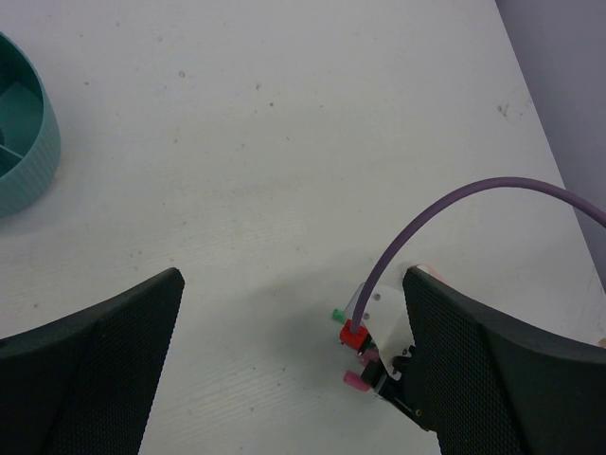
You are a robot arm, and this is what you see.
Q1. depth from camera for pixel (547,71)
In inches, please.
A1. 27.5

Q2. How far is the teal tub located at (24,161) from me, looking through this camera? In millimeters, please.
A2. 262

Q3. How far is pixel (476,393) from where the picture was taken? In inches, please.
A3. 3.6

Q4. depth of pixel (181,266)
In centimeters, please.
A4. 37.8

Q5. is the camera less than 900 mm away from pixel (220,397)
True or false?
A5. true

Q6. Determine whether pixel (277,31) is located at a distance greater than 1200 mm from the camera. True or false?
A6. false

